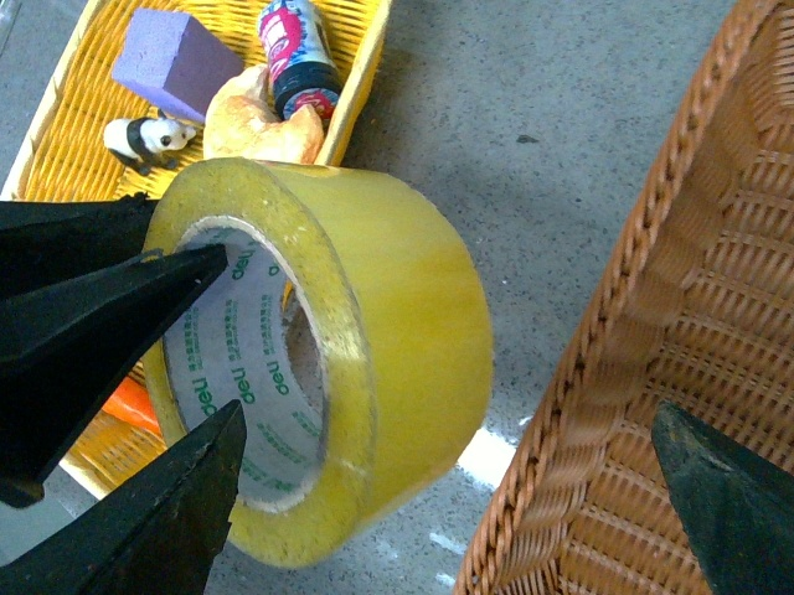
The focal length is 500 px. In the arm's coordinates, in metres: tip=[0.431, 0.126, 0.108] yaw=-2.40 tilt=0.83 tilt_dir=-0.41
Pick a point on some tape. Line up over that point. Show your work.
Tape: pixel (372, 310)
Where the gripper would land: (468, 414)
Error right in the picture ≈ -0.012 m
Error up in the picture ≈ 0.021 m
Picture right, in the arm's axes = (cos(yaw), sin(yaw)) = (cos(-2.40), sin(-2.40)) = (-0.737, -0.675)
Picture up, in the arm's axes = (-sin(yaw), cos(yaw)) = (0.675, -0.737)
Move = error right × picture right + error up × picture up = -0.012 × (-0.737, -0.675) + 0.021 × (0.675, -0.737) = (0.023, -0.007) m
Target = tip + move = (0.431, 0.126) + (0.023, -0.007) = (0.454, 0.119) m
Distance to move = √(0.023² + (-0.007)²) = 0.024 m
Lined up before moving (within 0.02 m)? 0.024 ≥ 0.02, so no
